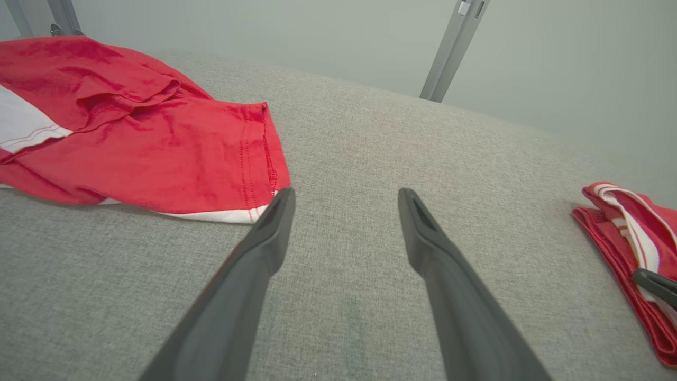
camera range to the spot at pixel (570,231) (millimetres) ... 219
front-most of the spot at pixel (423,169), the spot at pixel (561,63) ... spot at pixel (423,169)
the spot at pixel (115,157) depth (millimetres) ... 182
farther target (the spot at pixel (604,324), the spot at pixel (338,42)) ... spot at pixel (338,42)
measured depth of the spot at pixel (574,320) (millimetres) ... 163
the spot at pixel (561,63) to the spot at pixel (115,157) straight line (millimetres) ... 873
